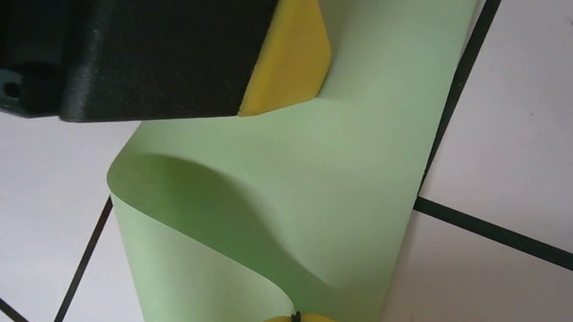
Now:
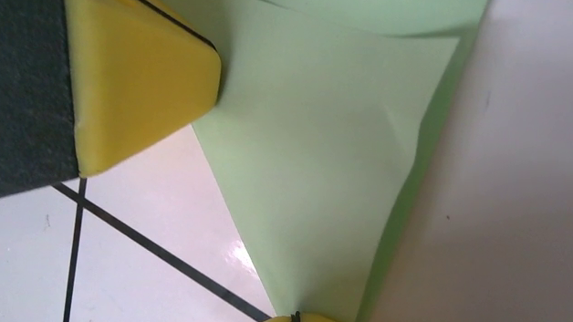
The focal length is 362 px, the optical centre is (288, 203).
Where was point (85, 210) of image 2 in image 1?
out of view
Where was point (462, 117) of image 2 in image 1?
out of view
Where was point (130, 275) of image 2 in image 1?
out of view
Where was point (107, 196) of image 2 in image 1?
out of view
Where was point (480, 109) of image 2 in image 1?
out of view
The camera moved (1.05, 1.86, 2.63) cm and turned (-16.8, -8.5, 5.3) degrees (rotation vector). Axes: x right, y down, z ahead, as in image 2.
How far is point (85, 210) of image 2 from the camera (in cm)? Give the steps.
In image 1: out of view, so can't triangulate
Estimated depth ≈ 13.2 cm
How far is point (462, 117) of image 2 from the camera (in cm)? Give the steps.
In image 1: out of view, so can't triangulate
Estimated depth ≈ 7.1 cm
